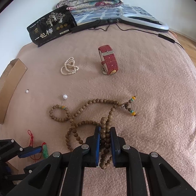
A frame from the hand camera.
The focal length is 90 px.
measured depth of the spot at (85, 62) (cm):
21.0
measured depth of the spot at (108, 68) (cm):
14.7
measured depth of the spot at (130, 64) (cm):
18.2
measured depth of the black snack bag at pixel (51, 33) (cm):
32.6
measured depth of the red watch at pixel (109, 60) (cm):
14.0
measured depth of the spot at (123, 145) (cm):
7.9
